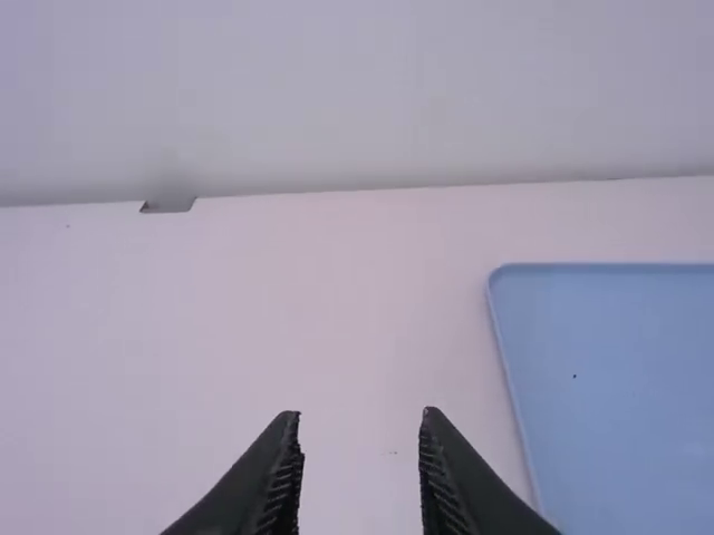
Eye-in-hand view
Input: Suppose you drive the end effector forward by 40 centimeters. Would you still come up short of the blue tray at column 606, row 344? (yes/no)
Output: No
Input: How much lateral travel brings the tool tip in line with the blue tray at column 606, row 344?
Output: Right by 20.2 centimeters
